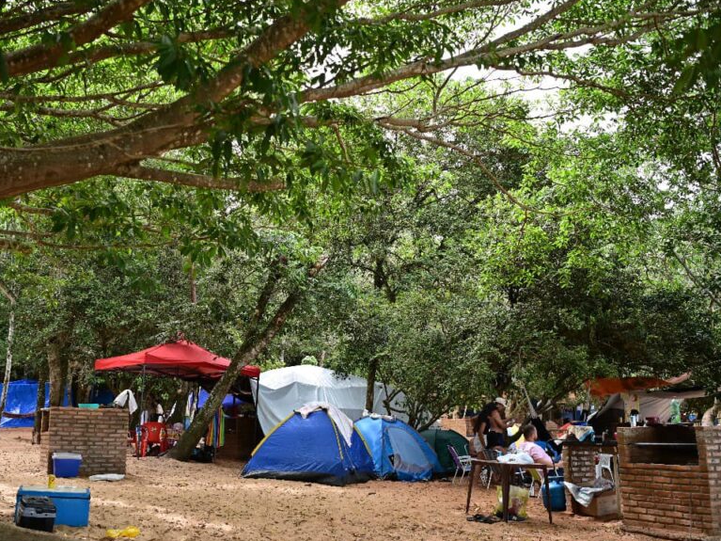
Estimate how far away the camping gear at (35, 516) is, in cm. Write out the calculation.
Edges: (14, 514), (56, 514)
Real size: about 34.4 cm
Size in pixels = 56 - 14 = 42 px
Focal length: about 730 px
Depth = focal length * real size / size in pixels = 730 * 34.4 / 42 = 597.9 cm
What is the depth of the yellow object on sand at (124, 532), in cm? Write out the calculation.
Edges: (105, 533), (140, 532)
Real size: about 31.1 cm
Size in pixels = sqrt((140 - 105)^2 + (533 - 532)^2) = 35 px
Depth = focal length * real size / size in pixels = 730 * 31.1 / 35 = 648.7 cm
